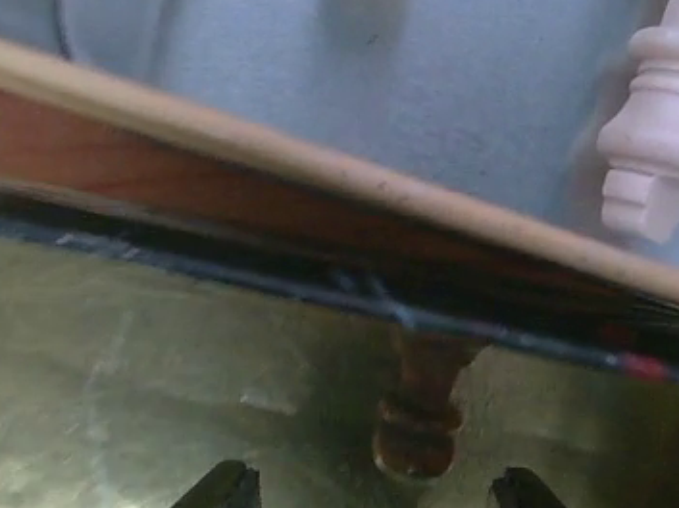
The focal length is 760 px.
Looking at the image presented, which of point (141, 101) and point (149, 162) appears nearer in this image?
point (141, 101)

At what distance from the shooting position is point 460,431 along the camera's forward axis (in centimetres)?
11.2

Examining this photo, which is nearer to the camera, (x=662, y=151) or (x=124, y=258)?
(x=124, y=258)

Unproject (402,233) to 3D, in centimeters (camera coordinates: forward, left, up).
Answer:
(11.6, -1.0, 0.3)

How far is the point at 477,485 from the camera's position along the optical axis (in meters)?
0.112

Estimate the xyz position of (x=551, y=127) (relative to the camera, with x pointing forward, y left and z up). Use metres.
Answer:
(0.112, -0.032, 0.019)

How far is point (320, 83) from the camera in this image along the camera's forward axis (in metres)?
0.114

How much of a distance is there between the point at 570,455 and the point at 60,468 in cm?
7.7

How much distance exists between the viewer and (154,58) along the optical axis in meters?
0.115

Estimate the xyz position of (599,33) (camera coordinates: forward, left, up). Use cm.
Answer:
(11.0, -3.9, 3.3)

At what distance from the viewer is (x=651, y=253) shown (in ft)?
0.360

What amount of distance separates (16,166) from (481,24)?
0.247 ft

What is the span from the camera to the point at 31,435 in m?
0.117

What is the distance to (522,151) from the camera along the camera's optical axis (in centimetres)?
11.2

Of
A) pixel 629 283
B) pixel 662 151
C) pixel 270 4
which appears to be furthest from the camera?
pixel 270 4

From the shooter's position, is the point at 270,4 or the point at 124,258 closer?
the point at 124,258

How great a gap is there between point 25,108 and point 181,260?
71 mm

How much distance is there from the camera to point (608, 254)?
59 mm

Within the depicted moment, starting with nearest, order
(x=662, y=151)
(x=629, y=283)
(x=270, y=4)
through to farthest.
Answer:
1. (x=629, y=283)
2. (x=662, y=151)
3. (x=270, y=4)

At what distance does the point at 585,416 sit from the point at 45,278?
0.084 m

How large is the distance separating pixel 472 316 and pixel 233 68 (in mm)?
68

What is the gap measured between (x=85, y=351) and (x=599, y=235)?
7.9 centimetres

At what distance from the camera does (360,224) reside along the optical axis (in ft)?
0.381
